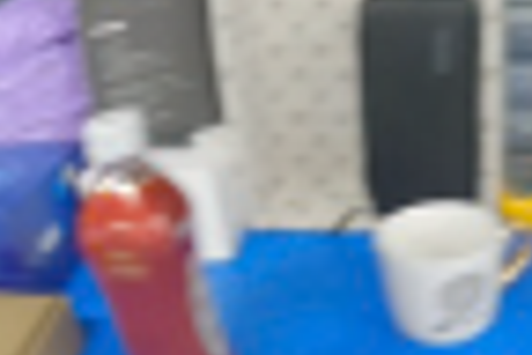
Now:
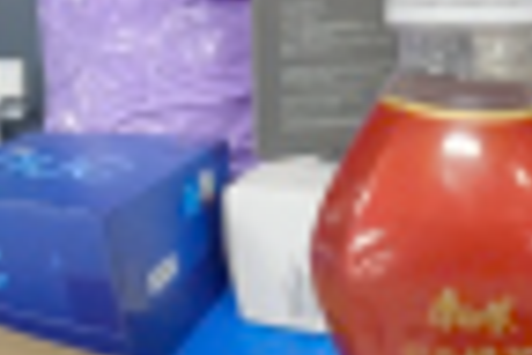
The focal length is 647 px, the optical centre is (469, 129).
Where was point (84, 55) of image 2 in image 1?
out of view
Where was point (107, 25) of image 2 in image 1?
out of view
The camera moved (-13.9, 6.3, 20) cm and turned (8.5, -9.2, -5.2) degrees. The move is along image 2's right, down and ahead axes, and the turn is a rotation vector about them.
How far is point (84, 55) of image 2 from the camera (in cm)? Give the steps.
Match in image 1: out of view, so can't triangulate
Depth ~ 45.6 cm
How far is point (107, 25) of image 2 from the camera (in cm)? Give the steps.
Match in image 1: out of view, so can't triangulate
Depth ~ 45.0 cm
